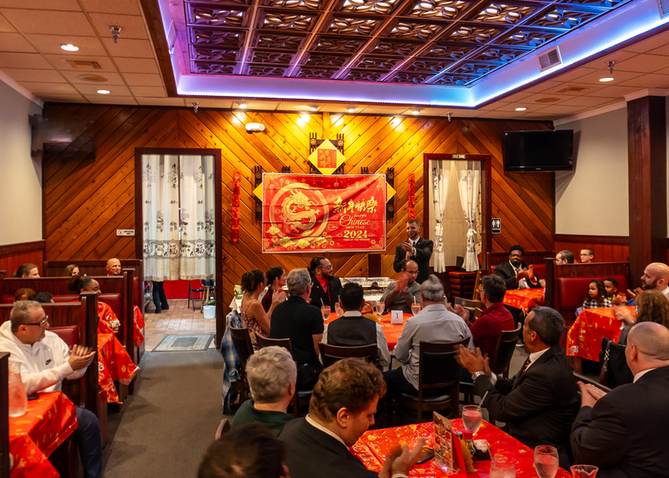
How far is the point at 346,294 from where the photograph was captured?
12.8 feet

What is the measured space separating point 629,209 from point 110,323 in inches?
282

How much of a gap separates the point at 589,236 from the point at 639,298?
18.3 ft

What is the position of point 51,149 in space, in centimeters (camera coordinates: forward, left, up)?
(728, 413, 130)

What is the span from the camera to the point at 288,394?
7.83 feet

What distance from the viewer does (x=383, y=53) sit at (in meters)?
6.17

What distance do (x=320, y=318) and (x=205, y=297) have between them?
628 centimetres

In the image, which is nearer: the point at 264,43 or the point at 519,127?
the point at 264,43

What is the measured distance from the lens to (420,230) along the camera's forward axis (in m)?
8.64

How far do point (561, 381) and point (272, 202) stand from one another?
19.1ft

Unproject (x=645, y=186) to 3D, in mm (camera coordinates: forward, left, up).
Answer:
(7189, -4366, 745)

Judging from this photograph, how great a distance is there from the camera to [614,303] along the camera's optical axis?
559 centimetres

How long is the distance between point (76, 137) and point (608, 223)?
826 centimetres

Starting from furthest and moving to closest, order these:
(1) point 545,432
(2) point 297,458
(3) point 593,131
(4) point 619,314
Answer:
1. (3) point 593,131
2. (4) point 619,314
3. (1) point 545,432
4. (2) point 297,458

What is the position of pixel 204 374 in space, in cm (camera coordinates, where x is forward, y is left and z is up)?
(607, 155, -161)

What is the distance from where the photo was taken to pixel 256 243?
26.1 ft

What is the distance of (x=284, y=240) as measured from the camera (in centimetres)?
802

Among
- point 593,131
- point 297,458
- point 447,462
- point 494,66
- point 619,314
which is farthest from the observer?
point 593,131

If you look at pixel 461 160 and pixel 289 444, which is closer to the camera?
pixel 289 444

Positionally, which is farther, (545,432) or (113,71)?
(113,71)

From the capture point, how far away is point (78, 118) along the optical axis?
7.31 meters

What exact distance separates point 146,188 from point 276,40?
334 cm

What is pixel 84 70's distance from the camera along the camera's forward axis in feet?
18.4
